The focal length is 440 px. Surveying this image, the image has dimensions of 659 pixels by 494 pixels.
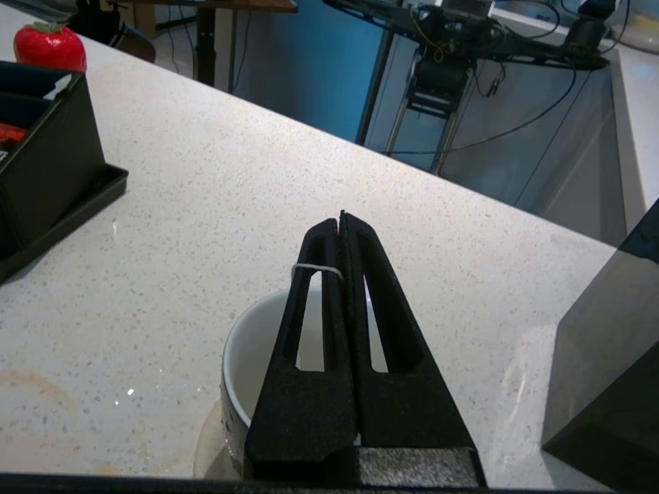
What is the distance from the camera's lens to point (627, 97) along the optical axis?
0.860 m

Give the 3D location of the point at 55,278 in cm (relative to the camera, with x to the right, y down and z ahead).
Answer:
(-19.4, 2.3, 29.8)

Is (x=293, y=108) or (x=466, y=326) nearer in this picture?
(x=466, y=326)

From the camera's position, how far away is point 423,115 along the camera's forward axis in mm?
1374

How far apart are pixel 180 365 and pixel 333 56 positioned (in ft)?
5.017

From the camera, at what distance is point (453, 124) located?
126.0 cm

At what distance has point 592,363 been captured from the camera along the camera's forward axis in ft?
0.815

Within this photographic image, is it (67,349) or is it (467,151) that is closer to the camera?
(67,349)

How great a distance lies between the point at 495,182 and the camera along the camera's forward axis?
5.070ft

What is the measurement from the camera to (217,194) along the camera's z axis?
402mm

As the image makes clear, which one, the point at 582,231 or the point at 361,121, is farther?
the point at 361,121

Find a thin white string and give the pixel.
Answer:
(315, 267)

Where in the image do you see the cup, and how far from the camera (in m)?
[247,357], 0.185 m

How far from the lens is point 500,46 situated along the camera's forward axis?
3.703 ft

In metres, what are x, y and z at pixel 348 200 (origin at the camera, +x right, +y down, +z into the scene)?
(0.017, -0.045, 0.429)

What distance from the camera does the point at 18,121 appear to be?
0.308 m

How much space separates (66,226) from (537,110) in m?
1.367

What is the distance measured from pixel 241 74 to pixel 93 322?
1689mm

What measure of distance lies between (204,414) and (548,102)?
1.390m
